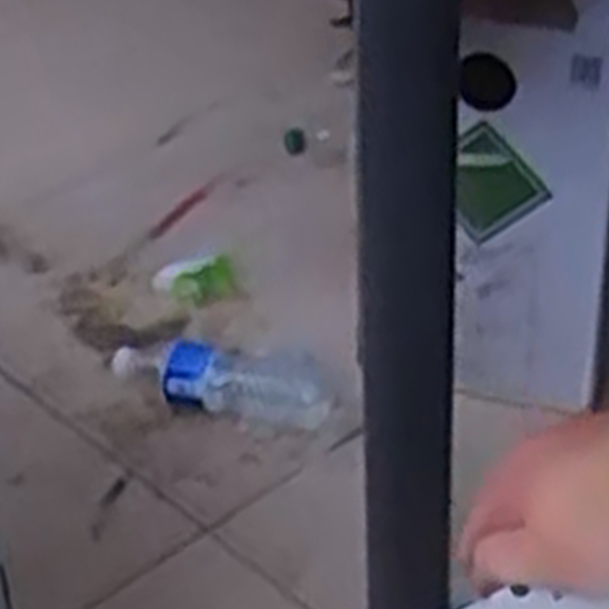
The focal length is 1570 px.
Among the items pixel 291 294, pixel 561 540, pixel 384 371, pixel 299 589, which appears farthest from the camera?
pixel 291 294

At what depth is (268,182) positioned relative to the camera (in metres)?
1.835

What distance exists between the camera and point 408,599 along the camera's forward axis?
1.318m

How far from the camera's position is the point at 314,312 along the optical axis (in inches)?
65.34

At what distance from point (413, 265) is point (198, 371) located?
0.427 meters

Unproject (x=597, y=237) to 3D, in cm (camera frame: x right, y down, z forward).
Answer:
(26.9, -6.1, 143.0)

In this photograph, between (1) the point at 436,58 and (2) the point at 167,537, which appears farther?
(2) the point at 167,537

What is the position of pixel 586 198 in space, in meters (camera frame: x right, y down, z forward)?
(0.255, -0.095, 1.404)

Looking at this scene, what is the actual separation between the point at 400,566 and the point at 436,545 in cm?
3.4

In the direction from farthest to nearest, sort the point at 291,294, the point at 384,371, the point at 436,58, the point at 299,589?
1. the point at 291,294
2. the point at 299,589
3. the point at 384,371
4. the point at 436,58

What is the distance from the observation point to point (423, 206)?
110.2 centimetres

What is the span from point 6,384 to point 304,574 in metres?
0.407

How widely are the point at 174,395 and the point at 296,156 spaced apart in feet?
1.499

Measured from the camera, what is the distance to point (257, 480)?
1459 millimetres

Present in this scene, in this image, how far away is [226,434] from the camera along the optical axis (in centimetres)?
150.7

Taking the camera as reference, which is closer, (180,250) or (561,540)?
(561,540)

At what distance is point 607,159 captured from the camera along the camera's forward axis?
137.5 cm

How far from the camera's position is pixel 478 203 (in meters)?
1.374

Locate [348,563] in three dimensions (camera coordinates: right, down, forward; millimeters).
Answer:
(38, 219, 1358)

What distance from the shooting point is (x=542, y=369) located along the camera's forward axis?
4.882ft

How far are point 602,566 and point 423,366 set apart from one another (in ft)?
1.906

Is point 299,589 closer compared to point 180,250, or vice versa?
point 299,589

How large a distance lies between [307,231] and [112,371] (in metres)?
0.280
